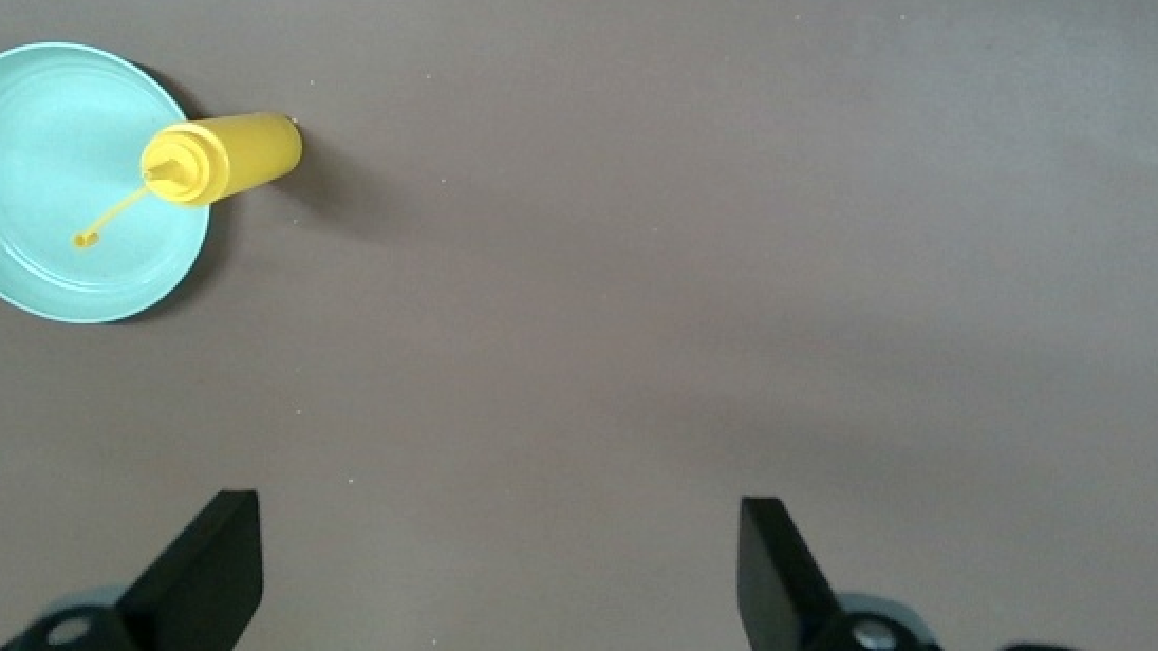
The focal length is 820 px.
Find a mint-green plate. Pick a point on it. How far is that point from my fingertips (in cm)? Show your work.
Where the fingertips would meet: pixel (505, 514), depth: about 16.4 cm
Mint-green plate: pixel (41, 134), depth: about 58.0 cm
Ahead = object depth - fingertip depth = 58.0 - 16.4 = 41.6 cm
Right of the fingertips: about -36.0 cm
Down from the fingertips: about -11.9 cm
Total distance = sqrt(ahead^2 + right^2 + down^2) = sqrt(41.6^2 + (-36.0)^2 + (-11.9)^2) = 56.3 cm
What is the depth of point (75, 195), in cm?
58.7
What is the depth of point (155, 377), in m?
0.61
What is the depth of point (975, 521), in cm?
62.8
